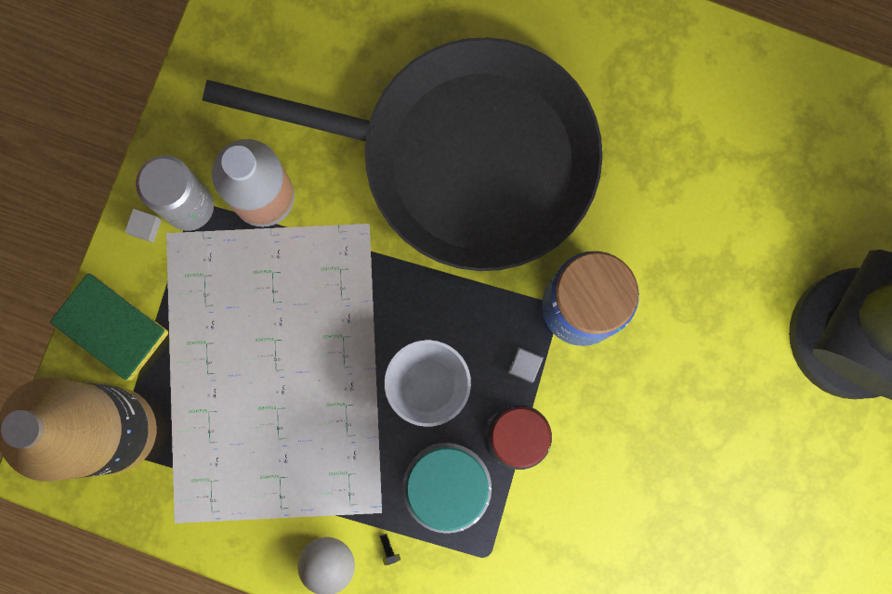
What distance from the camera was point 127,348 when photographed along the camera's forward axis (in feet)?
4.480

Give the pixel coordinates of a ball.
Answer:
(326, 565)

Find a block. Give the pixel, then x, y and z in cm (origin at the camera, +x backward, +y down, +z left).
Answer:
(525, 365), at (-136.6, 6.9, -8.0)

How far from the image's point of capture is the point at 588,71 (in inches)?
56.08

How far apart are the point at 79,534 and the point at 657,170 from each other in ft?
3.545

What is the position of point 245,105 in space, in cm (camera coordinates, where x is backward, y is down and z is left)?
(-135.2, -19.1, 19.9)

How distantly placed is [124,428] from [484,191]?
43.7 centimetres

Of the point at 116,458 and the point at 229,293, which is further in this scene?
the point at 229,293

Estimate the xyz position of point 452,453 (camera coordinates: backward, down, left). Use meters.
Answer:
(-1.235, 0.142, -0.006)

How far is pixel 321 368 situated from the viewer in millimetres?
1391

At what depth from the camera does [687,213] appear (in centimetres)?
141.0

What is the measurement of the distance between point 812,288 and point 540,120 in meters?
0.326

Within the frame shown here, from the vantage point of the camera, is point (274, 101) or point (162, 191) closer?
point (162, 191)

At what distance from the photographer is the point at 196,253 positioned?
140.2 cm

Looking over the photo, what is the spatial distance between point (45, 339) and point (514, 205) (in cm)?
93.6

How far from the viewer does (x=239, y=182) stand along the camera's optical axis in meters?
1.254

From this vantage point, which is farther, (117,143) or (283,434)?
(117,143)

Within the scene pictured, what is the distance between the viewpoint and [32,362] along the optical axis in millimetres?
2034

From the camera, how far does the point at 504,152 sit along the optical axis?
141.1cm
